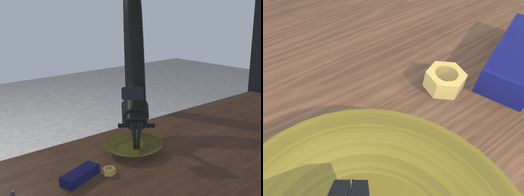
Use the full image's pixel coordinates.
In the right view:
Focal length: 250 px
0.04 m forward along the gripper axis — would that still leave it short of the block at column 517, row 62? (yes/no)
Yes
What planar move lines the claw up with the block at column 517, row 62, no forward motion? Use m. Positive means right and up.
(0.108, 0.043)
